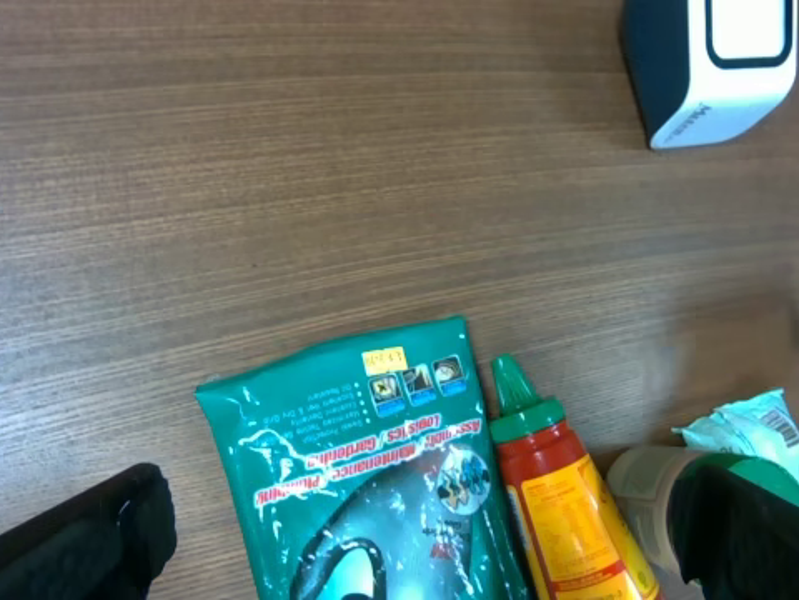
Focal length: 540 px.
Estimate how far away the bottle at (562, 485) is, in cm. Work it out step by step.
Actual size ≈ 4.5 cm
Opposite edges: (515, 511), (594, 469)
Size in the image = √((594 - 515)² + (511 - 469)²) = 89 px
Distance from the camera = focal length · actual size / size in the image = 540 · 4.5 / 89 = 27.3 cm
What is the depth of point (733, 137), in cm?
40.0
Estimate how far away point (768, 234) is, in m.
0.39
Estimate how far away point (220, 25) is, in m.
0.30
